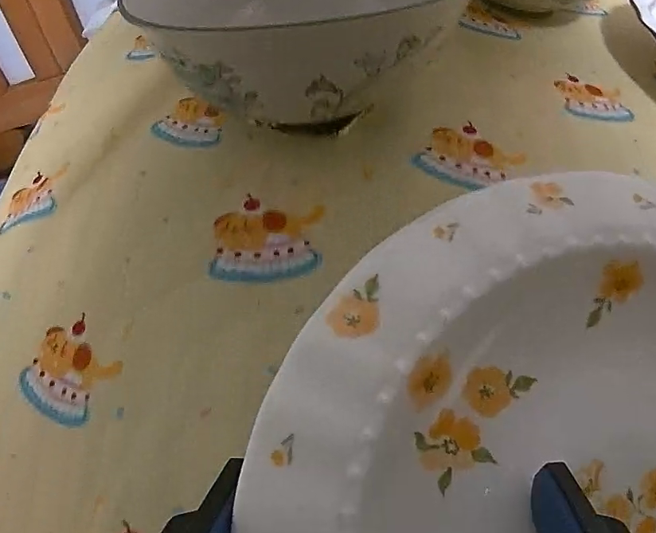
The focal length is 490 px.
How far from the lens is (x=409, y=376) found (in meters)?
0.105

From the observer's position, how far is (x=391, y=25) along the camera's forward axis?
4.65 inches

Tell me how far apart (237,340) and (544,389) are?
90mm

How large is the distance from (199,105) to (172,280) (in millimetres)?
91

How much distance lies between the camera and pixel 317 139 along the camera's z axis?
0.620 ft

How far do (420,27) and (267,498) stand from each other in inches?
4.94

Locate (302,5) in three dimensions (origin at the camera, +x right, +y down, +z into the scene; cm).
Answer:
(-1.4, -11.5, 19.3)

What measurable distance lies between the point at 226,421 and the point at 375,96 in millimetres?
111

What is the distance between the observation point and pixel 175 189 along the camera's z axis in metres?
0.181

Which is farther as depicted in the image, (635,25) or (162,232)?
(635,25)

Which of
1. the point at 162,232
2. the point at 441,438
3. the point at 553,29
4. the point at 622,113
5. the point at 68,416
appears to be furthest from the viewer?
the point at 553,29

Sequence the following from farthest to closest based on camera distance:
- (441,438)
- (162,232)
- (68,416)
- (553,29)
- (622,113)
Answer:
(553,29), (622,113), (162,232), (68,416), (441,438)

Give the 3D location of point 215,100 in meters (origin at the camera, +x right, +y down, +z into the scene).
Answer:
(-0.038, -0.055, 0.154)

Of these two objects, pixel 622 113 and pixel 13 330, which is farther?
pixel 622 113

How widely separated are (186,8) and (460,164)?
120 mm

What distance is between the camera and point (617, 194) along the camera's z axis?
128 millimetres

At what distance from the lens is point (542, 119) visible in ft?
0.625

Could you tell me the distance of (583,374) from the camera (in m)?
0.120

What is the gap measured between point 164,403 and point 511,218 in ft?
0.369

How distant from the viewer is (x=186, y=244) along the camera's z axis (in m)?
0.167

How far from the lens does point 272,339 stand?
14.5cm

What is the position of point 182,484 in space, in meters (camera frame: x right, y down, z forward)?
(-0.043, 0.059, 0.124)

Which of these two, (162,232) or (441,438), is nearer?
(441,438)
